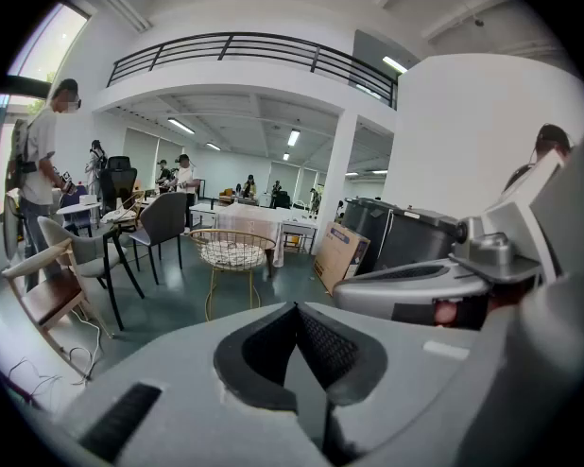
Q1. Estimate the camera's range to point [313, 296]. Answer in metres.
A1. 1.37 m

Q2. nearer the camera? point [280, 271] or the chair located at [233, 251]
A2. The chair located at [233, 251]

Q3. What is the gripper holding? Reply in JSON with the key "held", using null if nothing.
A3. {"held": null}

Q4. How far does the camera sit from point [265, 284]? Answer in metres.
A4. 1.42 m

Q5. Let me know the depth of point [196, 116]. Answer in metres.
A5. 2.72 m

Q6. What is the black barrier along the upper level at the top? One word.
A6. Railing

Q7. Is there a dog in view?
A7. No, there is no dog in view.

